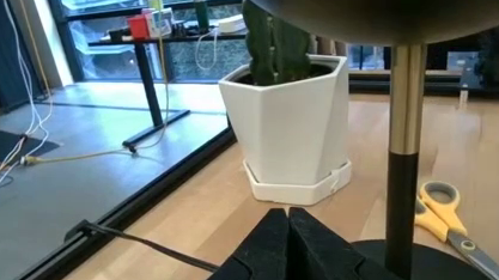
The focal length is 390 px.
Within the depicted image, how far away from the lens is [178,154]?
2813mm

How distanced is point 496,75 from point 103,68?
460.8 cm

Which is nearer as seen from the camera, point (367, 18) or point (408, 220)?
point (367, 18)

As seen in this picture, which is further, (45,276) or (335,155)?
(335,155)

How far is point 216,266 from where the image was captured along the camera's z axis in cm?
34.0

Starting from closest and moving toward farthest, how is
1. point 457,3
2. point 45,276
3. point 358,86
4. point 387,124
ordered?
point 457,3 < point 45,276 < point 387,124 < point 358,86

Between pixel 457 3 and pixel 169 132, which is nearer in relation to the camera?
pixel 457 3

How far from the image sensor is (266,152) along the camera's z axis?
0.415 meters

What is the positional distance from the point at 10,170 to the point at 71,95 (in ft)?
6.425

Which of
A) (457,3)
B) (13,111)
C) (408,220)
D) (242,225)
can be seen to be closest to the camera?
(457,3)

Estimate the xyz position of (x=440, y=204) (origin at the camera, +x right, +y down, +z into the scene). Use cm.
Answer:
(19.4, 6.6, 38.6)

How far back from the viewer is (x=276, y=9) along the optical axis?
0.154m

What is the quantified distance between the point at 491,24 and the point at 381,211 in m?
0.294

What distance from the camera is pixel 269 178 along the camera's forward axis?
0.433 metres

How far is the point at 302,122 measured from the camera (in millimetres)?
391

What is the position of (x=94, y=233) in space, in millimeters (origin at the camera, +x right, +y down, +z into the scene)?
(-162, 96, 397)

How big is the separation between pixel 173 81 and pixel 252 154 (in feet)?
12.395

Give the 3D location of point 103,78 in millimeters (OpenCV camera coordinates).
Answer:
(-1773, -743, 4743)

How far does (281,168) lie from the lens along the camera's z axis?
0.420 meters

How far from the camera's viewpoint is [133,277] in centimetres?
34.9

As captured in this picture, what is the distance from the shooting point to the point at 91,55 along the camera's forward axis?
4.629m

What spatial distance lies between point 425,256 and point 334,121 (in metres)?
0.163

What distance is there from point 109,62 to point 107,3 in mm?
710
